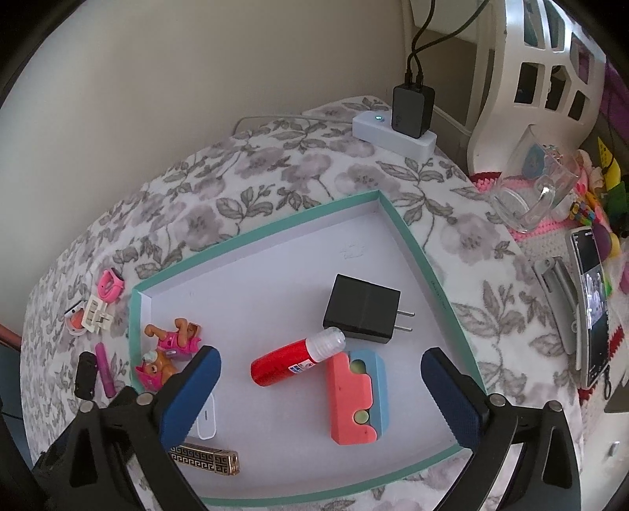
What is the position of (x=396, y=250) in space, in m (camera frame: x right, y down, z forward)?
(0.073, -0.025, 0.219)

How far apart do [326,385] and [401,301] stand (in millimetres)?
93

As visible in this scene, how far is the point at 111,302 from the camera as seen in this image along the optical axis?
0.843ft

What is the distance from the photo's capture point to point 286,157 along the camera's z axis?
0.308 meters

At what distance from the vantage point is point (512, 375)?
15.0cm

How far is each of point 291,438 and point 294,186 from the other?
0.872 ft

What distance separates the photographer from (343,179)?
10.73 inches

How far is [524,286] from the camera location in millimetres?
180

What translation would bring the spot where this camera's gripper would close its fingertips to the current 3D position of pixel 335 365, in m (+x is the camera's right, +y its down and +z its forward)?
(0.011, 0.026, 0.034)

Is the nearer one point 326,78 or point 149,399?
point 149,399

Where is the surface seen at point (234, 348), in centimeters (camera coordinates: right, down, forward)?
(-7.6, 6.4, 20.2)

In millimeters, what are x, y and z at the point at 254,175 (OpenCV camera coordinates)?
(-88, -138, 302)

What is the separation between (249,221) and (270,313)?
0.385ft

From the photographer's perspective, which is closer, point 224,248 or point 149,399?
point 149,399

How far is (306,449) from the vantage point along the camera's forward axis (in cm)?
15.5

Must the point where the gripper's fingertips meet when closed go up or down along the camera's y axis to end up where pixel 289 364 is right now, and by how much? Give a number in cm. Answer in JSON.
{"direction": "down", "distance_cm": 2.5}

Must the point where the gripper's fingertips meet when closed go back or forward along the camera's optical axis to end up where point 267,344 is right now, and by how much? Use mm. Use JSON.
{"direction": "forward", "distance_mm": 70}

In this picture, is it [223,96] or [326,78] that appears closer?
[223,96]

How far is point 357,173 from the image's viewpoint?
27.4 centimetres

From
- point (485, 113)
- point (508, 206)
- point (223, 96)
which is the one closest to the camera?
point (485, 113)

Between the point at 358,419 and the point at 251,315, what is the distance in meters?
0.129

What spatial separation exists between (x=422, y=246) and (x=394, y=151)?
0.500 feet

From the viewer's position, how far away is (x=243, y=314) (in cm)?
21.5

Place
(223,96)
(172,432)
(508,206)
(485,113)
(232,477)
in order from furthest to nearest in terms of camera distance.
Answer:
1. (223,96)
2. (508,206)
3. (485,113)
4. (232,477)
5. (172,432)

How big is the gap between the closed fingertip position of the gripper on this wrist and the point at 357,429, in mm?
74

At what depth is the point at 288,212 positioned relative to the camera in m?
0.262
